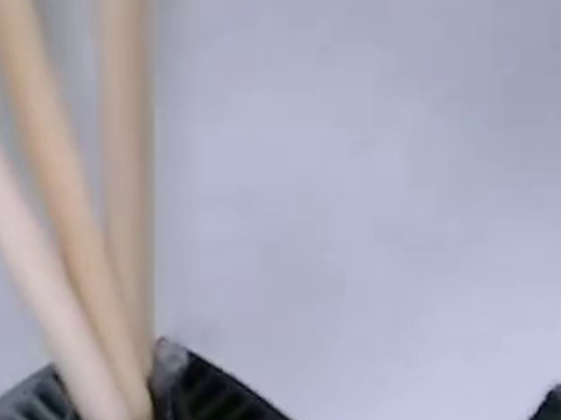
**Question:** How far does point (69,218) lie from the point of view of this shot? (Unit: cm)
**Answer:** 11.3 centimetres

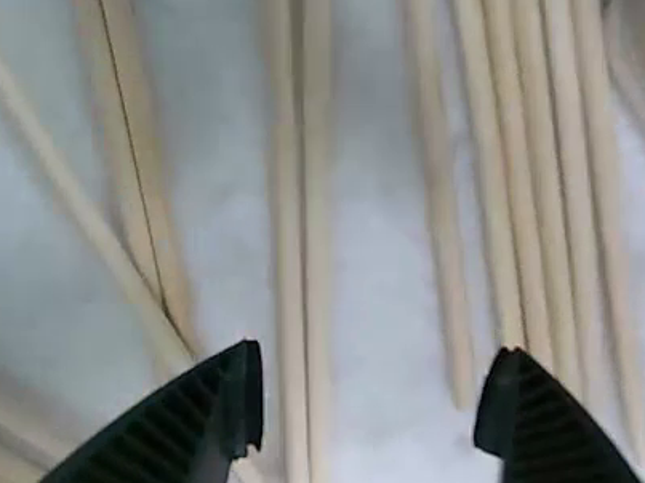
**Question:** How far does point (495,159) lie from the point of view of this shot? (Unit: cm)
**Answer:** 15.8 centimetres

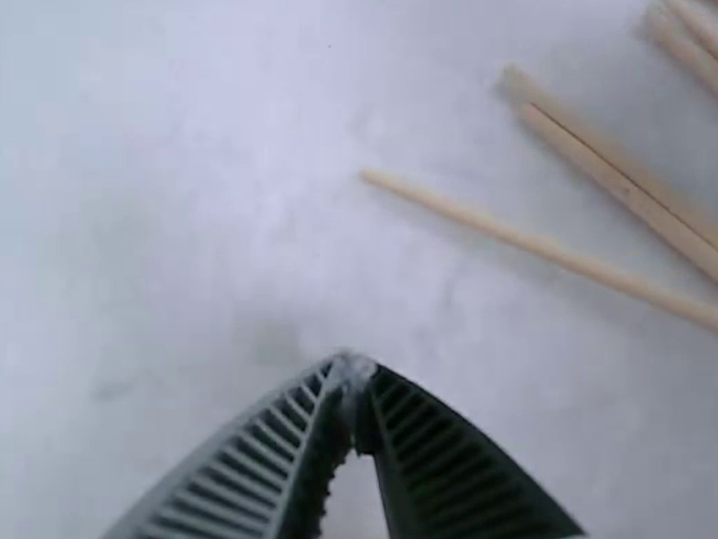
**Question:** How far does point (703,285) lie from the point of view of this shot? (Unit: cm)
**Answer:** 15.2 centimetres

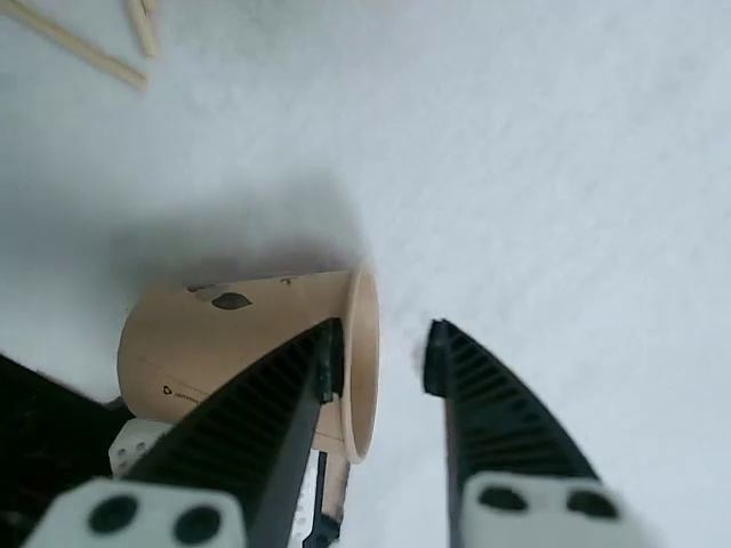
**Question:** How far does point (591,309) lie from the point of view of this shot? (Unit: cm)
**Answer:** 22.7 centimetres

